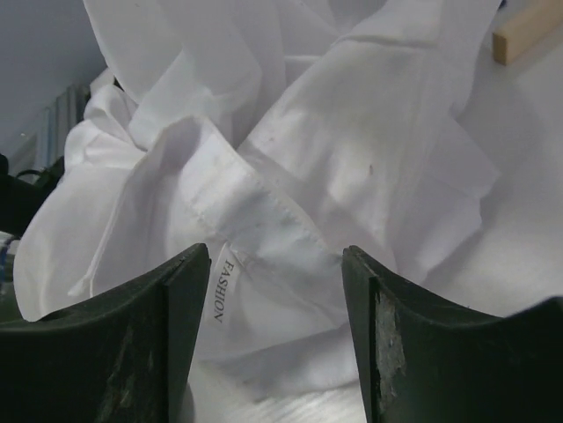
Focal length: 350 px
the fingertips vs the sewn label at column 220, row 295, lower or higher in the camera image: higher
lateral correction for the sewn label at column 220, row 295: left
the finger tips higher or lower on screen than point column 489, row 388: higher
